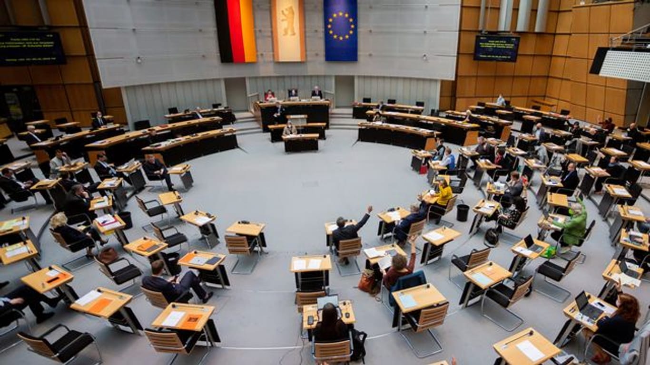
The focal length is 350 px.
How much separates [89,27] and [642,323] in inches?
797

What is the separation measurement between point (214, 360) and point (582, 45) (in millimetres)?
21073

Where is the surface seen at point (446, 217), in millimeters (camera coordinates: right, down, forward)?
(3356, 982, 9570)

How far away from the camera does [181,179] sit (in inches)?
480

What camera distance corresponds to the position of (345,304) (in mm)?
5465

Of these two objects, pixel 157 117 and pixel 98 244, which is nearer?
pixel 98 244

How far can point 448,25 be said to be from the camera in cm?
1830

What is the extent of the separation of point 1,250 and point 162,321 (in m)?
4.28

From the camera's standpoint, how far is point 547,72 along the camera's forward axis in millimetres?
20000

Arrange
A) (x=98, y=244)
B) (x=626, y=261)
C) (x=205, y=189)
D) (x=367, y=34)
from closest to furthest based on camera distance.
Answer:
(x=626, y=261) → (x=98, y=244) → (x=205, y=189) → (x=367, y=34)

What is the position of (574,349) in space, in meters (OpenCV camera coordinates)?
(3.81, 2.56, 5.29)

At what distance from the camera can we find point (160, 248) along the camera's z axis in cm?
696

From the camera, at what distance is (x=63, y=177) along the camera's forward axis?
36.2ft

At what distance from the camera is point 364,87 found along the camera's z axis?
22.0 metres

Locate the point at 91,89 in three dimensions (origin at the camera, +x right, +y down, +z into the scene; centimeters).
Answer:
(-1183, -473, 1747)

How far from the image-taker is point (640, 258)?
6.77m

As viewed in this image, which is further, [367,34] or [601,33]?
[367,34]

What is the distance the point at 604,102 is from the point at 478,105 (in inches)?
221

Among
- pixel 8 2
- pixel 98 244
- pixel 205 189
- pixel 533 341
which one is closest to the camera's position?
pixel 533 341

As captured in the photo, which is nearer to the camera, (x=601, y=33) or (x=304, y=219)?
(x=304, y=219)

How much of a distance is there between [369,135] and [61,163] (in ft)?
40.1

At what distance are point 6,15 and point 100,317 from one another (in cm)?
1726

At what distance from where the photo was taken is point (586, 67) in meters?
17.1
